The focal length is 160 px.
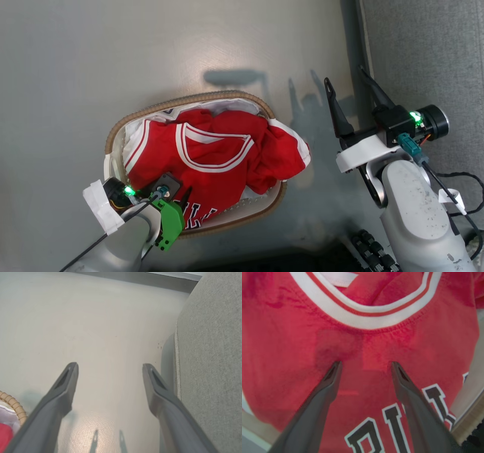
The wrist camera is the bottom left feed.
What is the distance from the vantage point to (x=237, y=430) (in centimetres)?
14.9

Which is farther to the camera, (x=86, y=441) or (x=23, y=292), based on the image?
(x=23, y=292)

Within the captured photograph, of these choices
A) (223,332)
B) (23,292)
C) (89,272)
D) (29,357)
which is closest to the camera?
(223,332)

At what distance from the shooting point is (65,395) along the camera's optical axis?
8.2cm

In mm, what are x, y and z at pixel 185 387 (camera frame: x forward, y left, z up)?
(262, -100, -39)

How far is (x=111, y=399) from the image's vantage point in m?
0.394

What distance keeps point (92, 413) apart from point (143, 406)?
124mm

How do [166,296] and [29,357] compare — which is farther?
[166,296]

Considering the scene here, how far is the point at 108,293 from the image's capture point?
0.602 metres

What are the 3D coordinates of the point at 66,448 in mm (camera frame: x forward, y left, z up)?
(323, 113, -181)

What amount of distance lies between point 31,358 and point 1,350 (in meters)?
0.093

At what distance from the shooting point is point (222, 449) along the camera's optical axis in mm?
160

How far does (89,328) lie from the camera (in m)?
0.504

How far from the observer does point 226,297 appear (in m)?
0.214

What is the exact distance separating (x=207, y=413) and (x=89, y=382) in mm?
279

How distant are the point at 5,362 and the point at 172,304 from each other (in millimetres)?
574

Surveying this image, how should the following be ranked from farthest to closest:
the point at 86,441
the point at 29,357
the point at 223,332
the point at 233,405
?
the point at 29,357, the point at 86,441, the point at 223,332, the point at 233,405

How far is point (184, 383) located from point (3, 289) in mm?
677

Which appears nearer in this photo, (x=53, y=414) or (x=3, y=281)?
(x=53, y=414)

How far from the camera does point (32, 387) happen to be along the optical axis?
1.246 ft

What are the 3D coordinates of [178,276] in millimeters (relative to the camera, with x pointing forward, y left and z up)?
(579, -195, 298)

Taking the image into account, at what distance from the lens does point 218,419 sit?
0.176 metres

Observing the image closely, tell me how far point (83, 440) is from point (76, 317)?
1.214 feet
